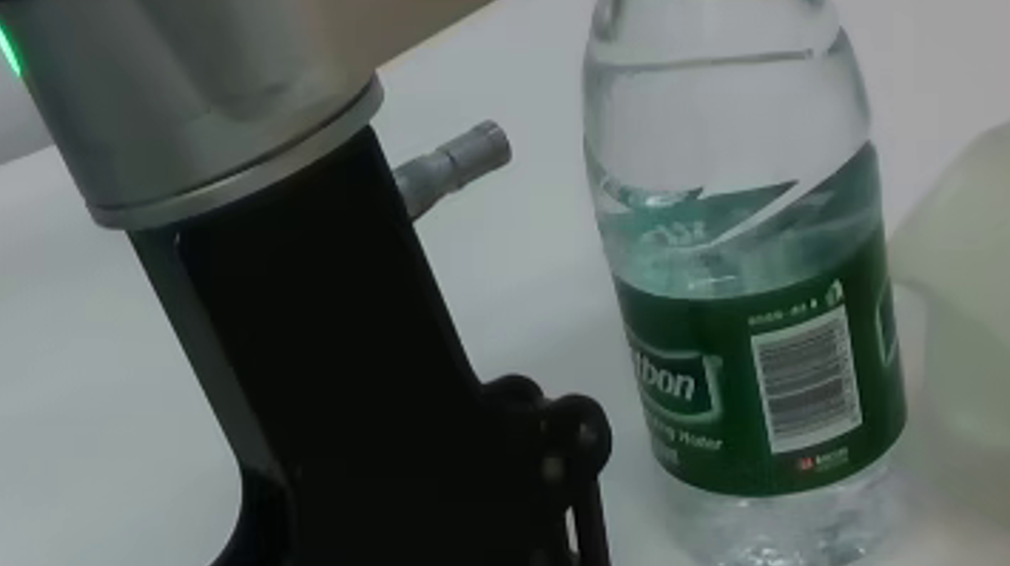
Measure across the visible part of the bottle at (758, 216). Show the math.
Physical span ≈ 5.8 cm
Edge pixels: (603, 250), (881, 191)
Apparent span = √((881 - 603)² + (250 - 191)²) = 284 px
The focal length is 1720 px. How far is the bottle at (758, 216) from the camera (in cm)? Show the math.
Depth = focal length × physical span / apparent span = 1720 × 5.8 / 284 = 35.1 cm
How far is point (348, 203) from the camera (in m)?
0.279
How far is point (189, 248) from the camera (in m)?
0.272
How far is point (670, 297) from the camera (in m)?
0.365
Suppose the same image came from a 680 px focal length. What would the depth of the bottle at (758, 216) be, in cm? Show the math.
Depth = focal length × physical span / apparent span = 680 × 5.8 / 284 = 13.9 cm
